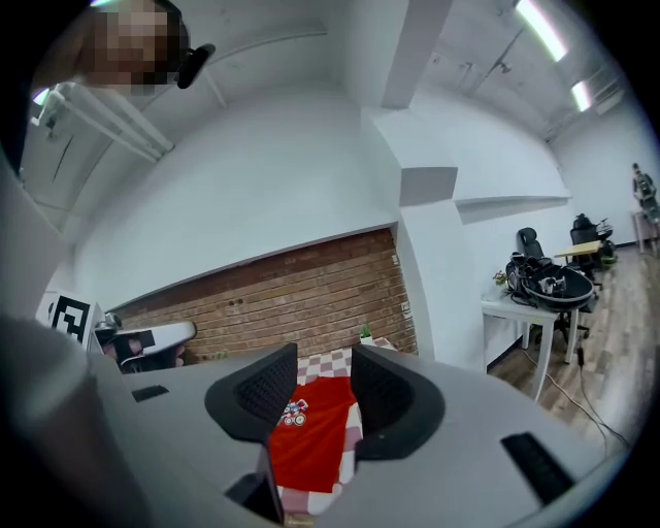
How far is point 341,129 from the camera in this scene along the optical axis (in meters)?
0.885

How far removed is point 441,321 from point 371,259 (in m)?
0.545

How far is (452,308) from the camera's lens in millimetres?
718

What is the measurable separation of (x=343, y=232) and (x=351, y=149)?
0.601 m

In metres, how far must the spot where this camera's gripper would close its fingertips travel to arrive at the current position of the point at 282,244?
0.770

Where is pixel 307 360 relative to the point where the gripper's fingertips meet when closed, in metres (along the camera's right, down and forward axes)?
(-0.095, 0.486, 0.737)

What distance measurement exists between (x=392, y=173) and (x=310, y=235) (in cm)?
54.8

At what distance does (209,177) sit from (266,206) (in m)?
0.557

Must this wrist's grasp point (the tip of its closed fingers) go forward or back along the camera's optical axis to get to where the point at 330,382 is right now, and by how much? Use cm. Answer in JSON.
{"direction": "forward", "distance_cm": 48.0}

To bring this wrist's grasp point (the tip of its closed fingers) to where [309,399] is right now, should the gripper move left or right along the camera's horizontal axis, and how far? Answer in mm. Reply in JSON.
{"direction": "left", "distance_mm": 52}

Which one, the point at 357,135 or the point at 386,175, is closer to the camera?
the point at 386,175

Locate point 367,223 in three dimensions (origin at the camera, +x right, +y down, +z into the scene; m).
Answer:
(0.235, -0.255, 0.826)

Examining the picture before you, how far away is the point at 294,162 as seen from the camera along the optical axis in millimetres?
863

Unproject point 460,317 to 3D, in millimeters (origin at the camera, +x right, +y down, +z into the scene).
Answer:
(778, 275, 710)

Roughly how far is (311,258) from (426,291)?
67.9cm

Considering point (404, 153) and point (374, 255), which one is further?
point (374, 255)

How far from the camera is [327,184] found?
0.848 meters

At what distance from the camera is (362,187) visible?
846 millimetres

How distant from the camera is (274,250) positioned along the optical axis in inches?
32.19

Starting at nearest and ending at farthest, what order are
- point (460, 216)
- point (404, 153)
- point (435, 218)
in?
point (404, 153)
point (435, 218)
point (460, 216)

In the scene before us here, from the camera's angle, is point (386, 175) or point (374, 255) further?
point (374, 255)

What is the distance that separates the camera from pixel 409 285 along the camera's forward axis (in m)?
0.870

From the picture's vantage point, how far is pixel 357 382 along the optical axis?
0.311 ft

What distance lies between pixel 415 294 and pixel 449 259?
28.1cm

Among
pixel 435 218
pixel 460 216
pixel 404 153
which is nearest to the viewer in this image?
pixel 404 153

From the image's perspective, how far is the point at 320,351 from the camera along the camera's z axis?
2.968 feet

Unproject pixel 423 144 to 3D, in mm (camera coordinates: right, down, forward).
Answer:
(537, -682, 634)
